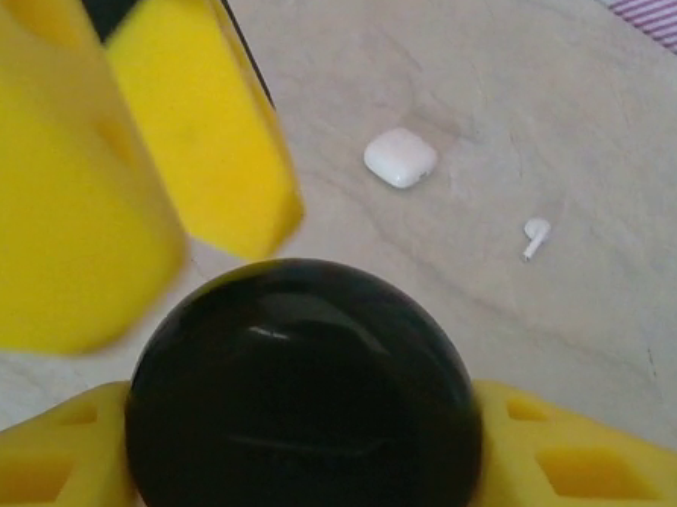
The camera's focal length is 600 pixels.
(1) Estimate the distance between the camera and the small white blob at pixel x=399, y=157. Answer in inches. Roughly is fine. Number only.
Solution: 17
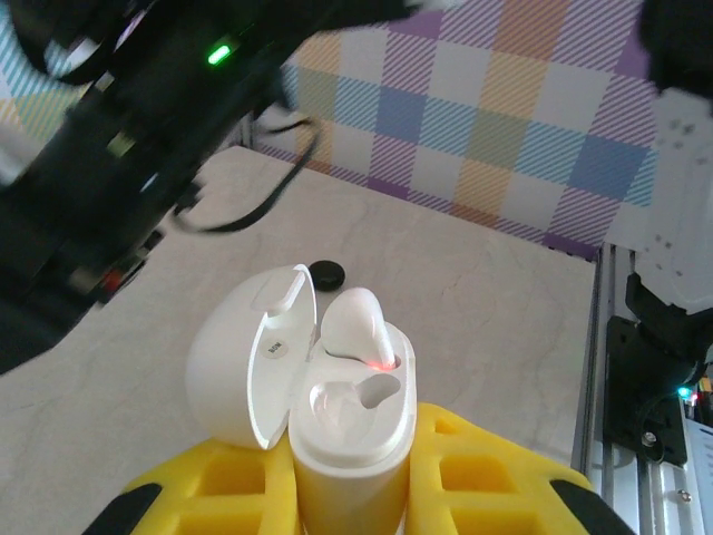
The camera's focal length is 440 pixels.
(2) Estimate the distance between the camera and the white earbud. Answer in inches. Roughly is fine. Number only.
Solution: 3
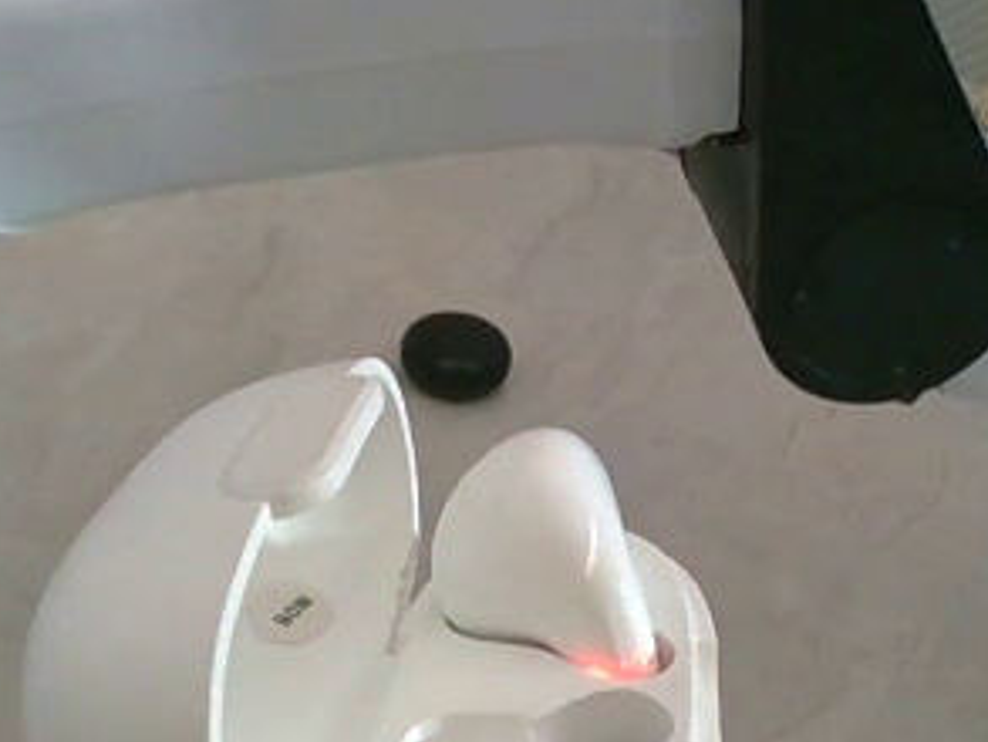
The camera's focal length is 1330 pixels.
(3) Estimate the distance between the camera and the white earbud. Answer in inches. Roughly is fine. Number only.
Solution: 3
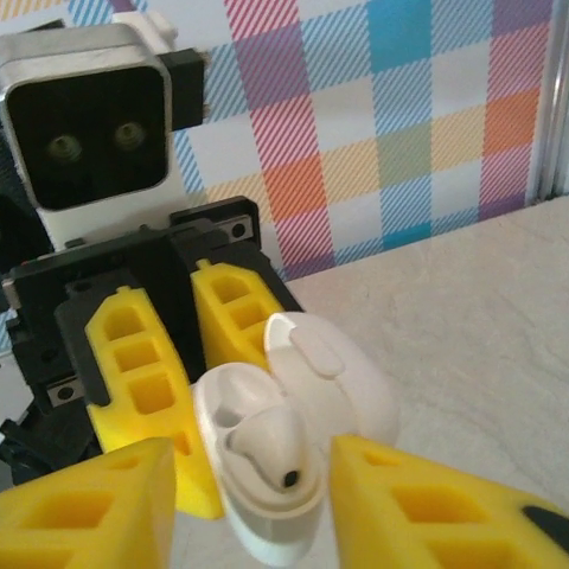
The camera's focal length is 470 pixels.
(4) Estimate the distance between the camera and the earbud at pixel x=272, y=439. Answer in inches. Roughly is fine. Number only.
Solution: 4
